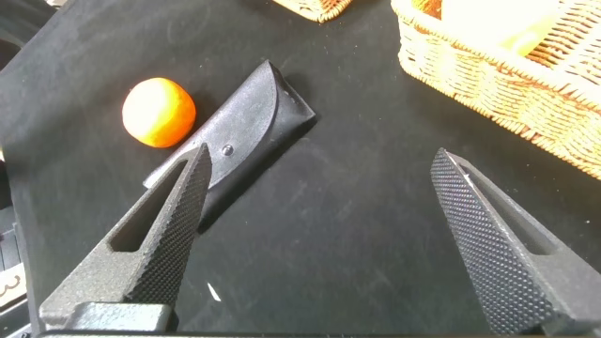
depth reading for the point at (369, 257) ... 23 centimetres
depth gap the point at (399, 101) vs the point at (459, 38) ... 7 centimetres
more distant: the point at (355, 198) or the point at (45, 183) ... the point at (45, 183)
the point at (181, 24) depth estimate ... 43 centimetres
